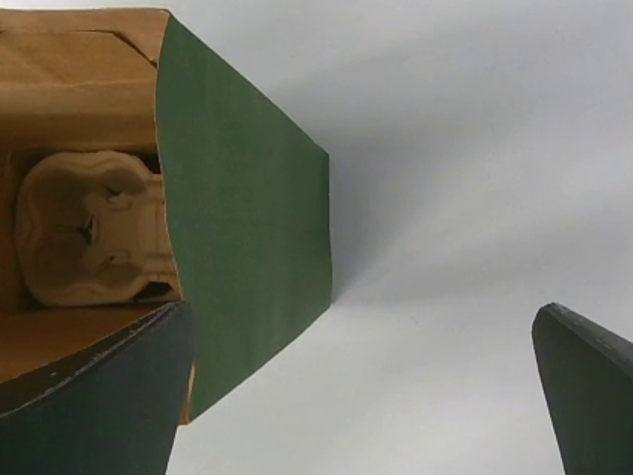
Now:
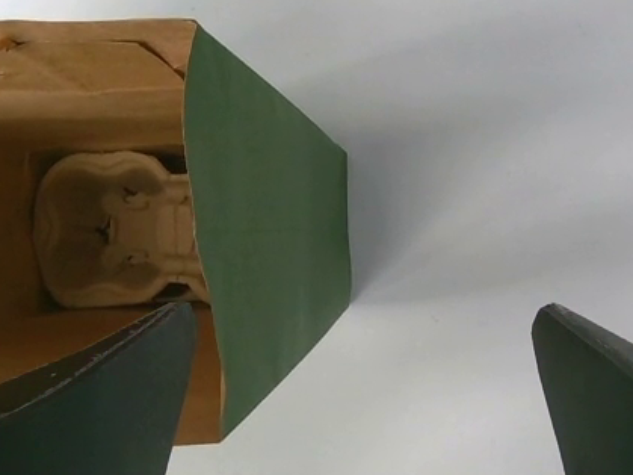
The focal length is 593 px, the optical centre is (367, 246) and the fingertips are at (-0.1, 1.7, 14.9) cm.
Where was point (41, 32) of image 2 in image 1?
[17, 21]
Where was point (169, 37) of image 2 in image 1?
[143, 27]
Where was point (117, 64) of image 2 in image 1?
[93, 55]
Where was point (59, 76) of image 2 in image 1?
[36, 67]
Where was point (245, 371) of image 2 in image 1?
[216, 362]
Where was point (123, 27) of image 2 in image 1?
[97, 17]
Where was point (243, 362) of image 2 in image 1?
[215, 354]
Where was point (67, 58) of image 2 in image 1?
[44, 48]
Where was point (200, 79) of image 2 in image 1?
[172, 70]
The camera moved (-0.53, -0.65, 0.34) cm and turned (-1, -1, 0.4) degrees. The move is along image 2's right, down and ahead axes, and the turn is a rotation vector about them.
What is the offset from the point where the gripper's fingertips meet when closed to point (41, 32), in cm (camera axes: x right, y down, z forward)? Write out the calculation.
Match in image 1: (17, 21)
Lens distortion: small
With the camera's turn undone = (17, 21) rotated by (1, 1, -0.4) degrees = (27, 14)
Parallax in y = 14 - 32 = -18 px
Pixels from centre = 14 - 246 = -232 px
Depth = (focal length · move down - pixels from centre · move ahead) / parallax = (593 · (-0.65) - (-232) · 0.34) / (-18) = (-385.45 - (-78.88)) / (-18) = -306.57 / (-18) = 17.0 cm
Right of the camera ≈ -9.5 cm
Down from the camera ≈ -6.2 cm
Offset = (right, down, depth) - fingertips = (-9.5, -6.2, 17.0) - (-0.1, 1.7, 14.9) = (-9.4, -7.9, 2.1) cm
Between the fingers? no
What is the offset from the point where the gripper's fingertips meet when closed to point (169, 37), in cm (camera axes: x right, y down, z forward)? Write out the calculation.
Match in image 1: (143, 27)
Lens distortion: small
With the camera's turn undone = (143, 27) rotated by (1, 1, -0.4) degrees = (152, 18)
Parallax in y = 18 - 37 = -19 px
Pixels from centre = 18 - 246 = -228 px
Depth = (focal length · move down - pixels from centre · move ahead) / parallax = (593 · (-0.65) - (-228) · 0.34) / (-19) = (-385.45 - (-77.52)) / (-19) = -307.93 / (-19) = 16.2 cm
Right of the camera = (x - centre x) · depth / focal length = (169 - 367) · 16.2 / 593 = -5.4 cm
Down from the camera = (y - centre y) · depth / focal length = (37 - 246) · 16.2 / 593 = -5.7 cm
Offset = (right, down, depth) - fingertips = (-5.4, -5.7, 16.2) - (-0.1, 1.7, 14.9) = (-5.3, -7.4, 1.3) cm
Between the fingers? no
